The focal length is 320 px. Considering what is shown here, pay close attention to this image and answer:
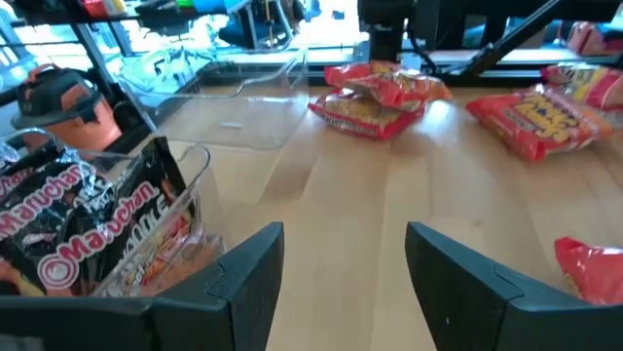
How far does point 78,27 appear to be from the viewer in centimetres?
219.0

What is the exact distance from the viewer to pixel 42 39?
2.554m

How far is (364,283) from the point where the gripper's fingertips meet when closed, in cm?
17.8

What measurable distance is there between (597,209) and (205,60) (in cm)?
67.0

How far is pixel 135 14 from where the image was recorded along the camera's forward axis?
5.880 ft

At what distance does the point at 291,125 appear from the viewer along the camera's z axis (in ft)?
1.533

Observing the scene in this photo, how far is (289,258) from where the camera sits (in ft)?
0.975

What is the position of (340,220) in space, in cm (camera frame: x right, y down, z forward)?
(2.7, 4.4, 32.7)

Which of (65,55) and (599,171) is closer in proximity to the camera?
(599,171)

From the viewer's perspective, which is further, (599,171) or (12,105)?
(12,105)

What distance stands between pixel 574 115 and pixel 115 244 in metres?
0.472

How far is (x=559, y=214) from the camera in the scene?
1.001ft

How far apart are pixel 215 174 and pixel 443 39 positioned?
2.564 feet

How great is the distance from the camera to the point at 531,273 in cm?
26.1

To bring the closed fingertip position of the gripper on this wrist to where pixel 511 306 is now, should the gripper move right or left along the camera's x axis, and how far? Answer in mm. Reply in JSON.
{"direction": "right", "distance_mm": 25}

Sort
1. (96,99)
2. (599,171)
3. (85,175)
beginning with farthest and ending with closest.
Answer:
(96,99)
(599,171)
(85,175)

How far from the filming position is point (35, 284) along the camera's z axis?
19.2 cm

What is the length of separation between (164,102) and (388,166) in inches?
13.44

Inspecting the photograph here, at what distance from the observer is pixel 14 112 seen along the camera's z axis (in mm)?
1694

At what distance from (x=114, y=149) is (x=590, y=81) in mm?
656

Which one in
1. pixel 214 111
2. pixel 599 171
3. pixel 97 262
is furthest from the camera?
pixel 214 111

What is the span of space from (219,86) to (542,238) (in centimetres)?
58.4

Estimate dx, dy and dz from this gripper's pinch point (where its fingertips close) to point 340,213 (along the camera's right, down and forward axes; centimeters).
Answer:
(1.7, 1.8, 22.6)

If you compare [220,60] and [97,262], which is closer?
[97,262]

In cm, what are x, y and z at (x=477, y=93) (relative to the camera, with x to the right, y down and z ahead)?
(26.4, -13.8, 50.7)

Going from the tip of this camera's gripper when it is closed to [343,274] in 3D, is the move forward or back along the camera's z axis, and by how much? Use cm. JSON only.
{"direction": "forward", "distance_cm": 16.9}

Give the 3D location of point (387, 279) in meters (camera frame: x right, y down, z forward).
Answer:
(0.063, 0.086, 0.270)
